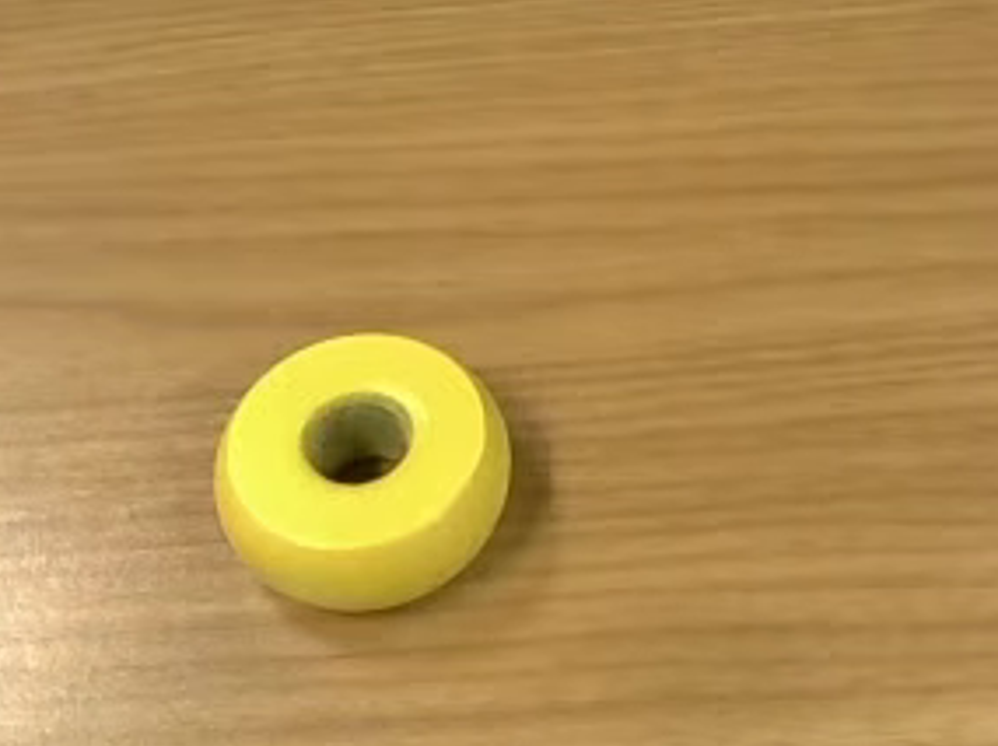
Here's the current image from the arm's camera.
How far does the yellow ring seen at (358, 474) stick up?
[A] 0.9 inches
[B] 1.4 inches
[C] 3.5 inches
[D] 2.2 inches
A
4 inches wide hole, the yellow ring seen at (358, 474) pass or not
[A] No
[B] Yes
B
